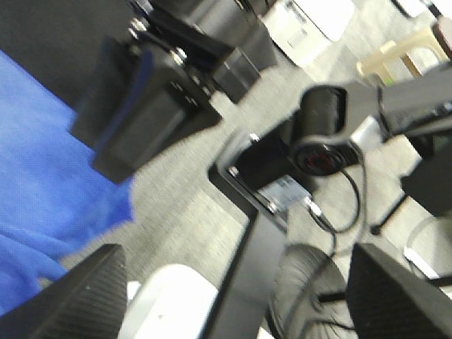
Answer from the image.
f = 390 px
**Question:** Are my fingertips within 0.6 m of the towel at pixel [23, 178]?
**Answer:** Yes

